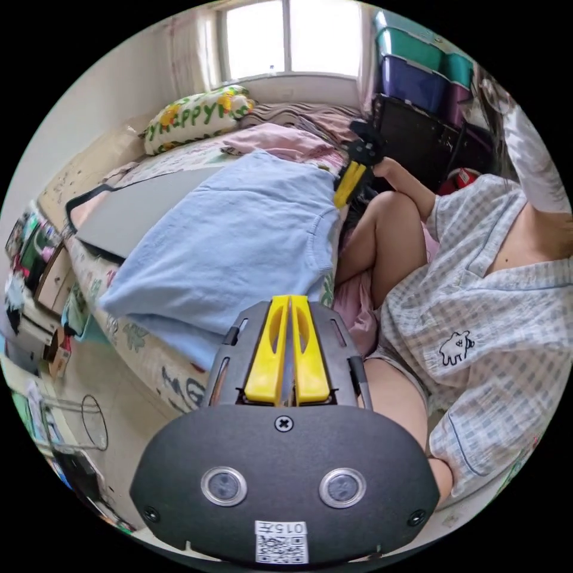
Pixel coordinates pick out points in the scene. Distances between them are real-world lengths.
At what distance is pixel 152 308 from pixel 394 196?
616 millimetres

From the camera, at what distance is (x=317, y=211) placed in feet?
1.15

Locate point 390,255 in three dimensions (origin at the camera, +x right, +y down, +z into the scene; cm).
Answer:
(30.5, -11.0, 44.3)

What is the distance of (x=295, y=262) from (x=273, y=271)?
0.04 meters

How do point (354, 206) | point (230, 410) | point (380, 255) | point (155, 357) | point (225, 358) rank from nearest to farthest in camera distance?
point (230, 410)
point (225, 358)
point (155, 357)
point (380, 255)
point (354, 206)

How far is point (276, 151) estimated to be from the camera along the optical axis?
52.2 cm

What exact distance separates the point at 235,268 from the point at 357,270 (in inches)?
19.59

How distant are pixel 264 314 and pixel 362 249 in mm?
524

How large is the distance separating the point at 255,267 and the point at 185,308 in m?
0.12

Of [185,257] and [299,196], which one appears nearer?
[185,257]

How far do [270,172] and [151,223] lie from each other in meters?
0.38

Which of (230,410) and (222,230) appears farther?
(222,230)

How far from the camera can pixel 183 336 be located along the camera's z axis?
0.21 meters

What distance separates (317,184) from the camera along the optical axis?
396 mm

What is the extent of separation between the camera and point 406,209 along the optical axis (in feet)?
1.18

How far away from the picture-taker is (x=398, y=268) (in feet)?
1.44

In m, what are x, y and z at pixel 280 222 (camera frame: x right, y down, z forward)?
(-0.015, -0.136, 0.309)

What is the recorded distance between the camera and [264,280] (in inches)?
9.55

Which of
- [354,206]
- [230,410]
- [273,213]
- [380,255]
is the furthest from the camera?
[354,206]

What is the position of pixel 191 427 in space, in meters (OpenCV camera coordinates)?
(-0.033, 0.047, 0.041)

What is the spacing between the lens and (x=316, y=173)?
0.41m

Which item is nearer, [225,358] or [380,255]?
[225,358]

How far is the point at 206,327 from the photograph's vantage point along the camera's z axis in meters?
0.20
